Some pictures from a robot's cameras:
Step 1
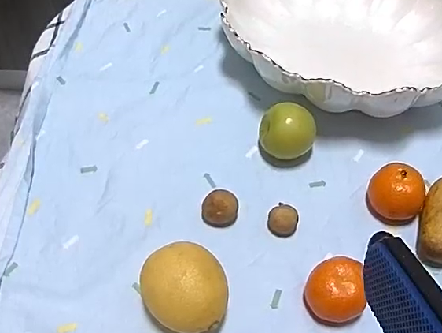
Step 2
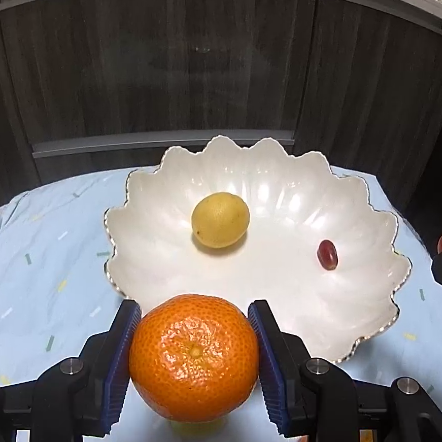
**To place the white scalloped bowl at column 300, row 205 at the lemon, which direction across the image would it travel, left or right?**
left

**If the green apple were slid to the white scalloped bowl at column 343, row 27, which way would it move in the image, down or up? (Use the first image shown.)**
up

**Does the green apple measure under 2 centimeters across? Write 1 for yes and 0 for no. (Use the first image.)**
0

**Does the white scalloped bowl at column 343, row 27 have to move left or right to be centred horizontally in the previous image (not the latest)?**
left

